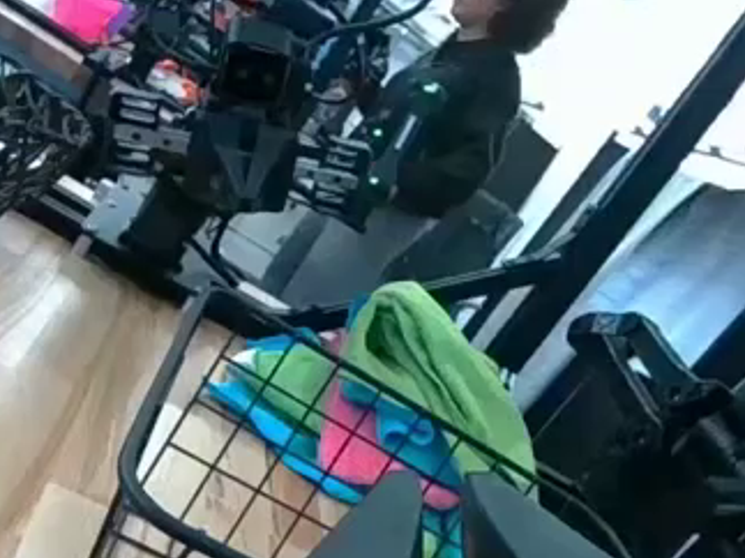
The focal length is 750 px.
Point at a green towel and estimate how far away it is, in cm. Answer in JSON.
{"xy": [409, 349], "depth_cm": 58.3}
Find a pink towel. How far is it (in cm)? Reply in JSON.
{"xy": [358, 462], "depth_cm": 56.9}
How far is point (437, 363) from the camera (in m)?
0.581
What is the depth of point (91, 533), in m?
0.373
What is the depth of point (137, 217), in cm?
68.3
